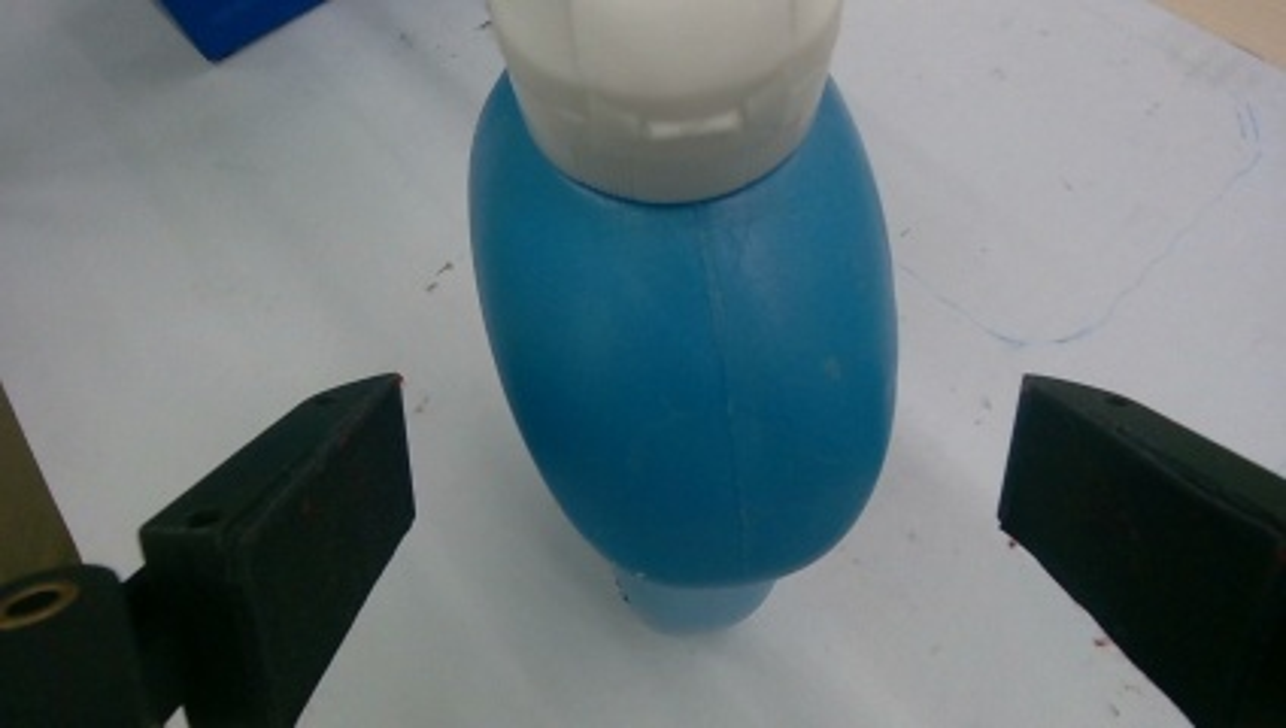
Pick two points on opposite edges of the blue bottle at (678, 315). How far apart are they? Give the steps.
True size ≈ 4.9 cm
Opposite edges: (483, 315), (896, 315)
Apparent size = 896 − 483 = 413 px
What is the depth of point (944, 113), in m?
0.293
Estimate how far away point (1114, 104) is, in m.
0.290
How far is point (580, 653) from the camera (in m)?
0.208
